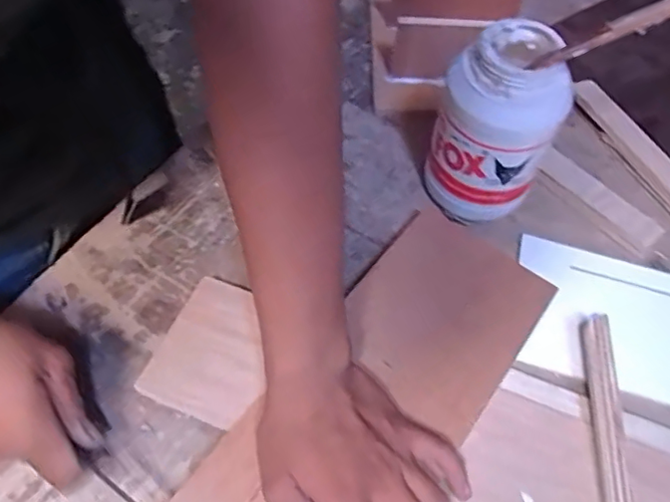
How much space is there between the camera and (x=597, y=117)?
1.877 ft

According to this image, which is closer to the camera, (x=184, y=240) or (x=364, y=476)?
(x=364, y=476)

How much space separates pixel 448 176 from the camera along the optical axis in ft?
1.581

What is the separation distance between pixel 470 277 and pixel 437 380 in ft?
0.298

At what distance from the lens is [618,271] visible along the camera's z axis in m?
0.482

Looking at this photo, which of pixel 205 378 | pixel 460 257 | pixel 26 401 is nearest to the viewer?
pixel 26 401

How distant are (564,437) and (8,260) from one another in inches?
17.40

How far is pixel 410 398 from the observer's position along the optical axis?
15.93 inches

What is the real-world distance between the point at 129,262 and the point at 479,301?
0.293 metres

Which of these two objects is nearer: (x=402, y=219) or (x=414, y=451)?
(x=414, y=451)

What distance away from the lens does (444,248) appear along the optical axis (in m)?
0.475

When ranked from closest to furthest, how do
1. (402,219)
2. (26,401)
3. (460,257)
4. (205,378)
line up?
(26,401) → (205,378) → (460,257) → (402,219)

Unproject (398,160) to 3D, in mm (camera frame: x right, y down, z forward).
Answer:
(62, -88, 553)

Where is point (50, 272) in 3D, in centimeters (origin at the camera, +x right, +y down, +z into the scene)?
(-23.4, 1.8, 48.3)

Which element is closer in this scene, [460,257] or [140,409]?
[140,409]

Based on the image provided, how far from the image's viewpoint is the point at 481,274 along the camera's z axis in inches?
17.99

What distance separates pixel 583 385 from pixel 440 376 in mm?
114

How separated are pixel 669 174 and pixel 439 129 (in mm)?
243

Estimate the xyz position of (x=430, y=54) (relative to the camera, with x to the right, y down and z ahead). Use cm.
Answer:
(9.5, -19.6, 56.2)

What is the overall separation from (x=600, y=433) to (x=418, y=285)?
16.8cm

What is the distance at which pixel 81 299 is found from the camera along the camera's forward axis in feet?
1.545

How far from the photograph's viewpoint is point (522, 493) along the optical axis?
0.377m

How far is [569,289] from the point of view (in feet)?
1.551
